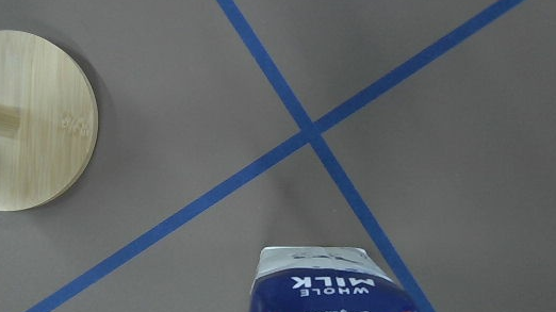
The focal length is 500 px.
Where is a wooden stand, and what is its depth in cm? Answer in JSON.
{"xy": [21, 107], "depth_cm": 34.5}
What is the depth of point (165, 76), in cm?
35.4
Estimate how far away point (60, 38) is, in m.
0.357
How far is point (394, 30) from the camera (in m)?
0.347
